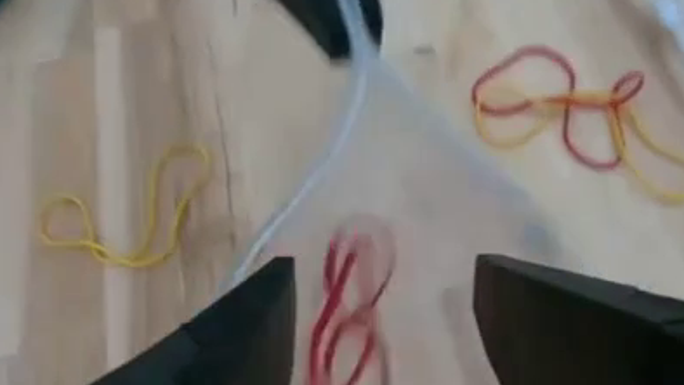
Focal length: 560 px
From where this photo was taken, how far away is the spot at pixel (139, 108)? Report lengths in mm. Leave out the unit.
355
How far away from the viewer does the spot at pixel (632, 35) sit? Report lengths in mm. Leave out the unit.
361
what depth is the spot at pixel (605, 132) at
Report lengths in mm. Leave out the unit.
334
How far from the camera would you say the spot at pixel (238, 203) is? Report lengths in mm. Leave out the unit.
326
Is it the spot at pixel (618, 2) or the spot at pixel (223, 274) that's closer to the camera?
spot at pixel (223, 274)
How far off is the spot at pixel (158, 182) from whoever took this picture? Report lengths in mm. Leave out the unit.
334
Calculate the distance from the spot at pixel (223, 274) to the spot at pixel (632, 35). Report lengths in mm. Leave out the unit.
296
